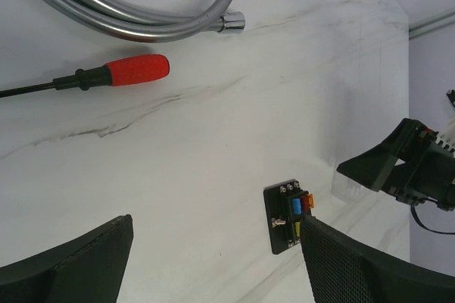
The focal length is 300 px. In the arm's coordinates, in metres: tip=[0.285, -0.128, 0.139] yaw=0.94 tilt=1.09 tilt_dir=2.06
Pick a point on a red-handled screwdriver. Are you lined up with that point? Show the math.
Red-handled screwdriver: pixel (149, 67)
Going straight down, the gripper lands at: (109, 210)
Offset right in the image ≈ 0.026 m
Offset up in the image ≈ 0.123 m
Image right, in the arm's axes = (cos(yaw), sin(yaw)) = (cos(0.94), sin(0.94)) = (0.590, 0.808)
Image up, in the arm's axes = (-sin(yaw), cos(yaw)) = (-0.808, 0.590)
Move = offset right × image right + offset up × image up = 0.026 × (0.590, 0.808) + 0.123 × (-0.808, 0.590) = (-0.084, 0.094) m
Goal = tip + move = (0.285, -0.128) + (-0.084, 0.094) = (0.201, -0.034) m
Distance to move = √((-0.084)² + 0.094²) = 0.126 m
Lined up (within 0.02 m)? 0.126 ≥ 0.02, so no
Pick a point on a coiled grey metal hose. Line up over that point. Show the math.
Coiled grey metal hose: pixel (113, 18)
Going straight down, the gripper lands at: (109, 210)
Offset right in the image ≈ -0.006 m
Offset up in the image ≈ 0.157 m
Image right, in the arm's axes = (cos(yaw), sin(yaw)) = (cos(0.94), sin(0.94)) = (0.590, 0.808)
Image up, in the arm's axes = (-sin(yaw), cos(yaw)) = (-0.808, 0.590)
Move = offset right × image right + offset up × image up = -0.006 × (0.590, 0.808) + 0.157 × (-0.808, 0.590) = (-0.130, 0.088) m
Goal = tip + move = (0.285, -0.128) + (-0.130, 0.088) = (0.155, -0.040) m
Distance to move = √((-0.130)² + 0.088²) = 0.157 m
Already lined up (within 0.02 m)? 0.157 ≥ 0.02, so no
